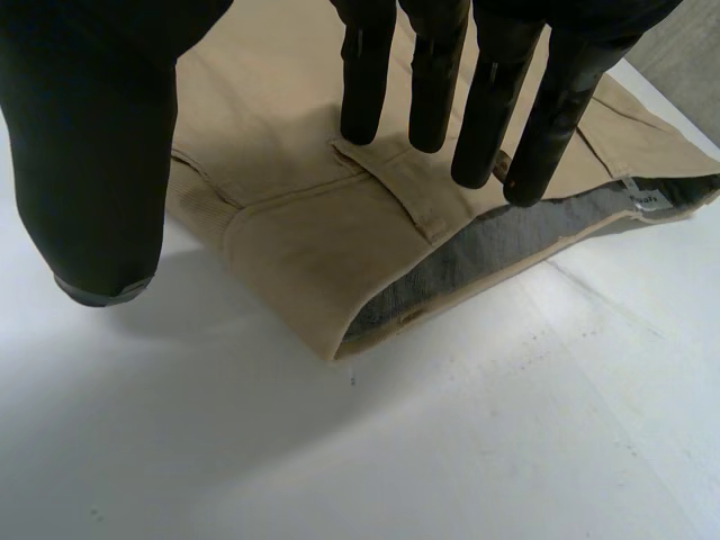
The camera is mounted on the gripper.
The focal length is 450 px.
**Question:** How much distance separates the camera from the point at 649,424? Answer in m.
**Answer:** 0.178

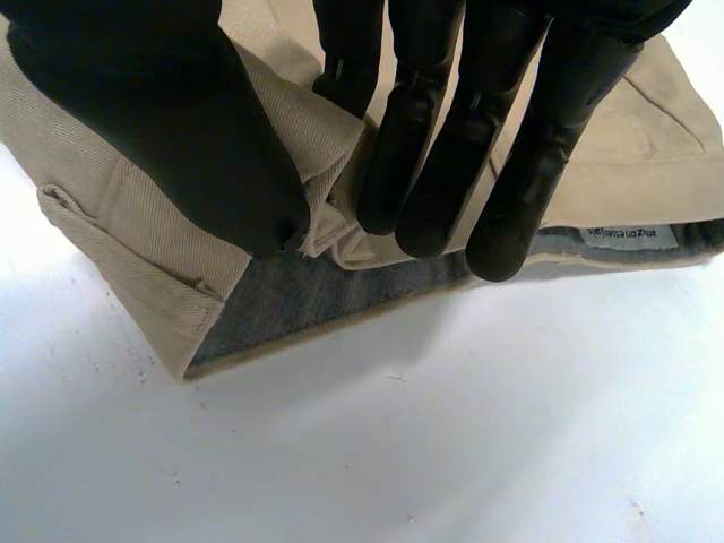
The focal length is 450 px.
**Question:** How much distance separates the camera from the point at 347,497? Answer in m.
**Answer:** 0.138

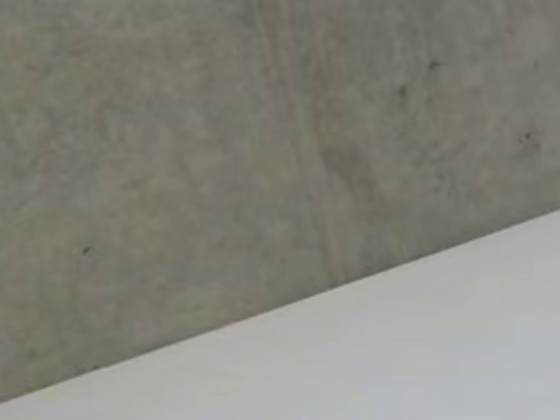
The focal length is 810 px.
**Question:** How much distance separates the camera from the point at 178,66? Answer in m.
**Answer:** 0.676

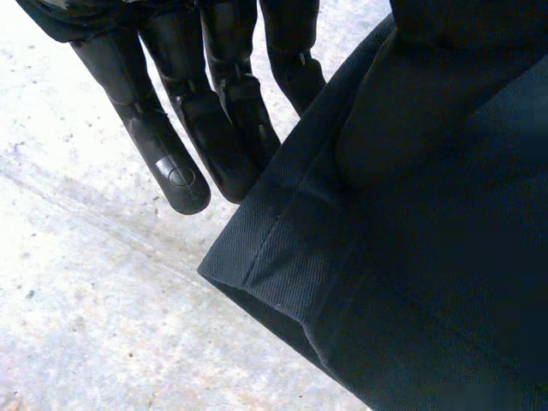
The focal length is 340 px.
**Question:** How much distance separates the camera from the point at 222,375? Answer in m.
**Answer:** 0.453

